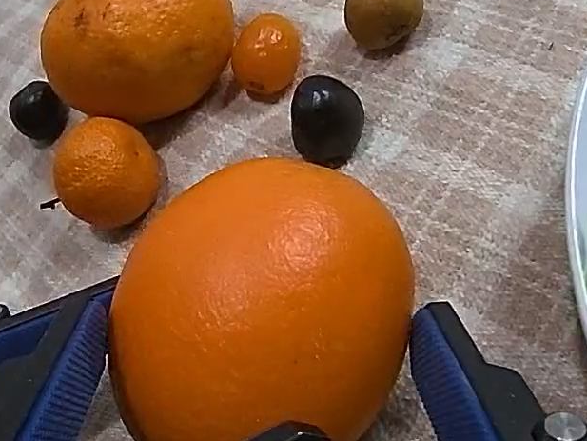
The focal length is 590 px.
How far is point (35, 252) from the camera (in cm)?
21.5
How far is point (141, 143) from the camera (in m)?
0.196
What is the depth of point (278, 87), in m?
0.202
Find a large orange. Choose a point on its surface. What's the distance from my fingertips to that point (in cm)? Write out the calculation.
Where the fingertips would meet: pixel (258, 322), depth ≈ 12.9 cm
Large orange: pixel (261, 304), depth ≈ 10.2 cm
Ahead = object depth - fingertip depth = 10.2 - 12.9 = -2.7 cm
Right of the fingertips ≈ 0.0 cm
Down from the fingertips ≈ -1.1 cm
Straight-line distance = √(ahead² + right² + down²) = √((-2.7)² + 0.0² + (-1.1)²) = 2.9 cm
